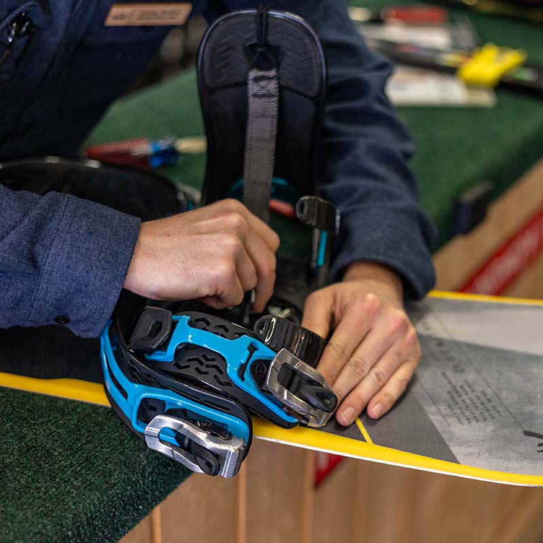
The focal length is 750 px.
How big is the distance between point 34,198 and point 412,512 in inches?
27.5

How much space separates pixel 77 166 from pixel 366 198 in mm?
290

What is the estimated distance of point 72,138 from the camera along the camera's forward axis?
85 centimetres

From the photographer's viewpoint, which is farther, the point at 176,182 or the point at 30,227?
the point at 176,182

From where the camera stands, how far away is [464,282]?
1.10m

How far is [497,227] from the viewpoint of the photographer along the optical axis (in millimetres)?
1156

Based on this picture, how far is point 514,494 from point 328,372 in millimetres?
907

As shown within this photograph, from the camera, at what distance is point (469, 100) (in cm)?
123

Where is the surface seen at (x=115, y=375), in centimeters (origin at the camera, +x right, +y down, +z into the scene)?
(-11, 8, 55)

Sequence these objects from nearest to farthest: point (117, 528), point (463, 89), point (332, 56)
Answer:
point (117, 528), point (332, 56), point (463, 89)

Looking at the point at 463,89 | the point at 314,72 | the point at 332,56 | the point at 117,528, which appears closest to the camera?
the point at 117,528

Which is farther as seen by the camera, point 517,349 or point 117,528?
point 517,349

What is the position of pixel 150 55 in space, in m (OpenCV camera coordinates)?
(-0.13, -0.24, 0.84)

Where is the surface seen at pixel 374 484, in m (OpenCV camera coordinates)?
(0.12, 0.26, 0.91)

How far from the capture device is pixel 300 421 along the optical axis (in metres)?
0.55

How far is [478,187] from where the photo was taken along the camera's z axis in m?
1.00

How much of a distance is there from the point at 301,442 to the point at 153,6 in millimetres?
464

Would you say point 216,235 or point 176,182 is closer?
point 216,235

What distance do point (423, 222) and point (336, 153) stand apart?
4.7 inches

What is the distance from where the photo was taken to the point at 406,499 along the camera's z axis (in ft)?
3.22

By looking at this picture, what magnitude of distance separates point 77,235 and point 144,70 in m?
0.41

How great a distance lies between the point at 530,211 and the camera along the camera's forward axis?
1271mm

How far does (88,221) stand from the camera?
0.55 m
